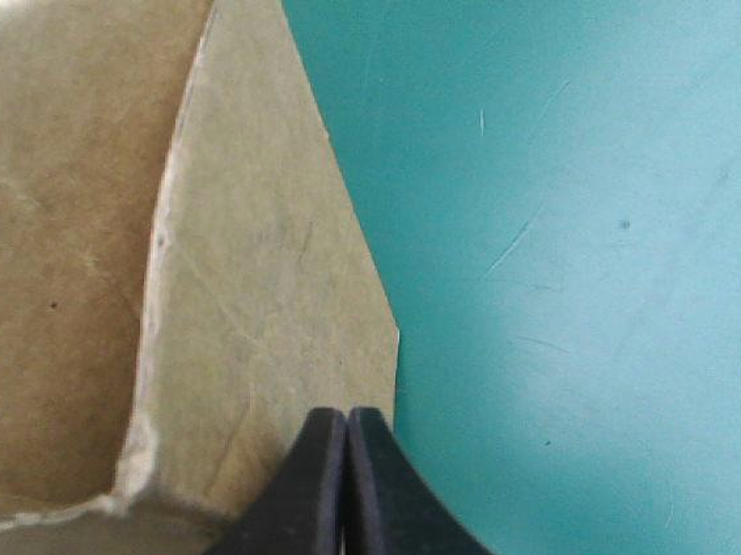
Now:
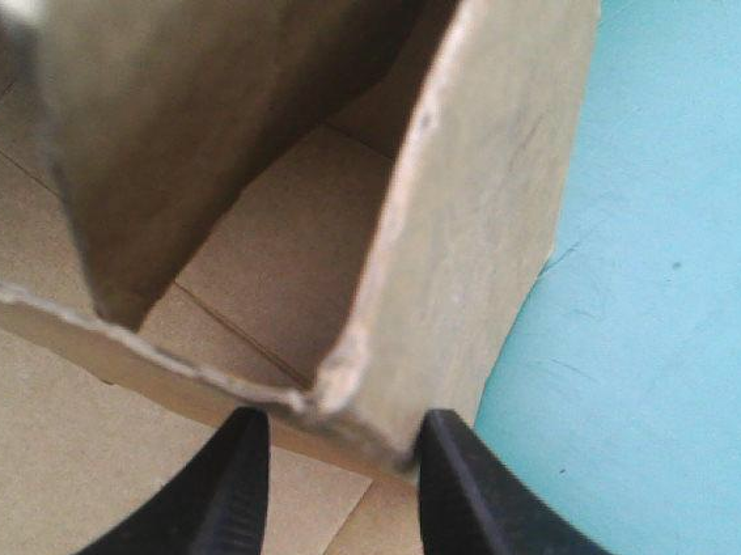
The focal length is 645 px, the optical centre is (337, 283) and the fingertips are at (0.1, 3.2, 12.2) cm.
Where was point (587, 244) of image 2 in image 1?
[537, 220]
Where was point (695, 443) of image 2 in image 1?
[676, 391]
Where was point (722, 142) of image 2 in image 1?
[649, 100]
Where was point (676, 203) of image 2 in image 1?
[616, 164]
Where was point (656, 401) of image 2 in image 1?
[626, 360]
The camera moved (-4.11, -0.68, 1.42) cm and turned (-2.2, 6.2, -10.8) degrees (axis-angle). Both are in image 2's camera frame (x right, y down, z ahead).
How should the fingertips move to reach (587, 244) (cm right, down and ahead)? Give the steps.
Same point in image 1: (537, 220)
Lens distortion: small
With the camera's turn undone = (537, 220) rotated by (2.2, -6.2, 10.8) degrees = (474, 228)
Disparity in x = 474 − 587 = -113 px
Pixels from centre = 474 − 337 = 137 px
Depth = (focal length × move right − pixels from centre × move ahead) ÷ disparity = (645 × (-4.11) − 137 × 1.42) ÷ (-113) = (-2650.95 − 194.54) ÷ (-113) = -2845.49 ÷ (-113) = 25.2 cm
Right of the camera = (x − centre x) × depth ÷ focal length = (587 − 337) × 25.2 ÷ 645 = 9.8 cm
Down from the camera = (y − centre y) × depth ÷ focal length = (244 − 283) × 25.2 ÷ 645 = -1.5 cm
Offset = (right, down, depth) − fingertips = (9.8, -1.5, 25.2) − (0.1, 3.2, 12.2) = (9.7, -4.7, 13.0) cm
If I closed now, would that point be between the fingertips? no
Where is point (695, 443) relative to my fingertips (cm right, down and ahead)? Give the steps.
Same point in image 1: (676, 391)
Lens distortion: small
With the camera's turn undone = (676, 391) rotated by (2.2, -6.2, 10.8) degrees = (568, 413)
Disparity in x = 568 − 695 = -127 px
Pixels from centre = 568 − 337 = 231 px
Depth = (focal length × move right − pixels from centre × move ahead) ÷ disparity = (645 × (-4.11) − 231 × 1.42) ÷ (-127) = (-2650.95 − 328.02) ÷ (-127) = -2978.97 ÷ (-127) = 23.5 cm
Right of the camera ≈ 12.9 cm
Down from the camera ≈ 5.7 cm
Offset = (right, down, depth) − fingertips = (12.9, 5.7, 23.5) − (0.1, 3.2, 12.2) = (12.8, 2.5, 11.3) cm
If I closed now, would that point be between the fingertips? no
